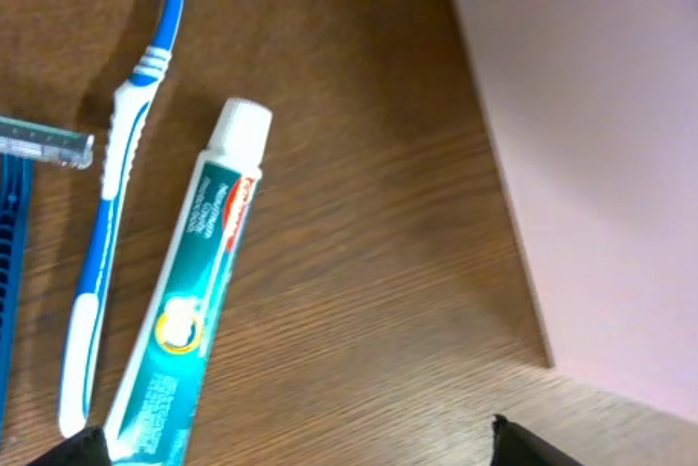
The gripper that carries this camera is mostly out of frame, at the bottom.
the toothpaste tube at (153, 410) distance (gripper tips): 3.3 inches
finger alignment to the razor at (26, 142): 3.1 inches to the left, 1.7 inches up
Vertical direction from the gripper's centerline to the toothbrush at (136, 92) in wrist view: up
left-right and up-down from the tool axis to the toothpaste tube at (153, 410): 1.9 inches to the left, 1.5 inches down
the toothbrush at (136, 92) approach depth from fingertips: 3.8 inches
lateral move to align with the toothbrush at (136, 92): 2.1 inches to the left
